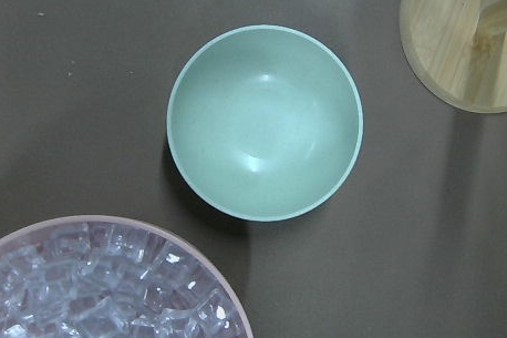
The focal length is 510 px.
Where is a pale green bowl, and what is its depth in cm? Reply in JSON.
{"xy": [266, 114], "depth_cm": 39.7}
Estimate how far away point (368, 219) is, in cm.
41.5
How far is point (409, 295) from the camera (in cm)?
41.8
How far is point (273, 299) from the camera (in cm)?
40.7
